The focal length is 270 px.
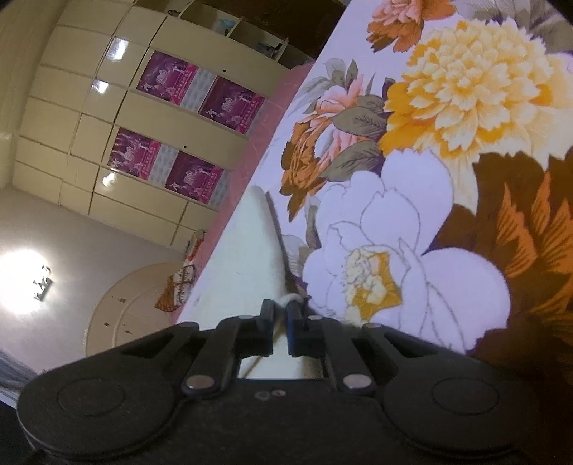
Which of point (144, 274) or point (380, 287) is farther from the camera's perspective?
point (144, 274)

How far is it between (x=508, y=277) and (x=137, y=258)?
8.470 feet

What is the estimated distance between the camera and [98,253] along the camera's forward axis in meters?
1.965

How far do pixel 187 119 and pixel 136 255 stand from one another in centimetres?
133.4

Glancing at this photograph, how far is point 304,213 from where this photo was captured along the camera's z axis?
0.193 metres

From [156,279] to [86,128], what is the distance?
1560 mm

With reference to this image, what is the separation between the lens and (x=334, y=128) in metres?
0.192

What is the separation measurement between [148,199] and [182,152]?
0.562 m

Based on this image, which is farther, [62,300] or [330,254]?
[62,300]

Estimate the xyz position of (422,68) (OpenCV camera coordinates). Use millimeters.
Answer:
(84, -106, 119)

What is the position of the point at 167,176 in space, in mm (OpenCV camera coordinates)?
(-1069, -637, 2279)

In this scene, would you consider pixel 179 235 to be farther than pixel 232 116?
Yes

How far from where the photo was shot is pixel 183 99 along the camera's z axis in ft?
6.464

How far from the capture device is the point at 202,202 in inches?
98.18

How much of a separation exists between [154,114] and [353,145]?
2.401 meters

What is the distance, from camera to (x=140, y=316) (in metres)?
1.714

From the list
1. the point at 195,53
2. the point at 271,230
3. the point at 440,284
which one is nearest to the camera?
the point at 440,284

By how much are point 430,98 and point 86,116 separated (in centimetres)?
268.4

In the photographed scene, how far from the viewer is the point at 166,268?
90.16 inches

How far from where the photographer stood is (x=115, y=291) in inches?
68.85

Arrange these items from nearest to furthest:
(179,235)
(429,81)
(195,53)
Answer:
1. (429,81)
2. (195,53)
3. (179,235)

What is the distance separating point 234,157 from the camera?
236.3 cm

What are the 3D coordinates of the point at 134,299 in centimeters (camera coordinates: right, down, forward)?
(-113.5, 42.2, 180.7)
